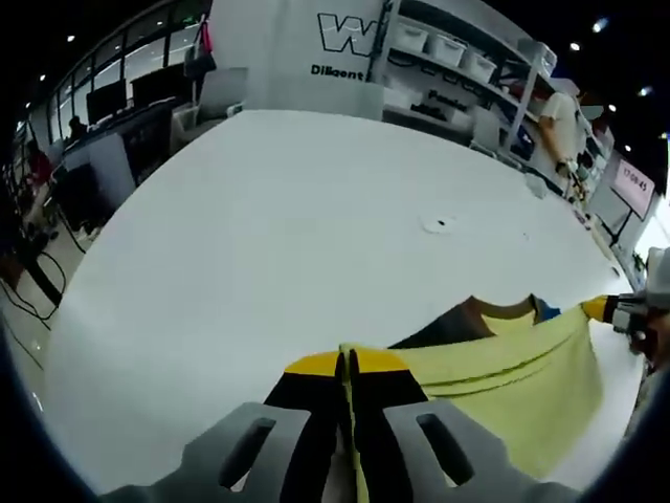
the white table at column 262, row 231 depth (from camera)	22 cm
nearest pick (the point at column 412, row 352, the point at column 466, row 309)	the point at column 412, row 352
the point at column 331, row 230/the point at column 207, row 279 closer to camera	the point at column 207, row 279
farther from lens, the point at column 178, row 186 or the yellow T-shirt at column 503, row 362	the point at column 178, row 186
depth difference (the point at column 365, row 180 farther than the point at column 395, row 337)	17 cm
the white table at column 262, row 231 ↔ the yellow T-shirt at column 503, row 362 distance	27 cm
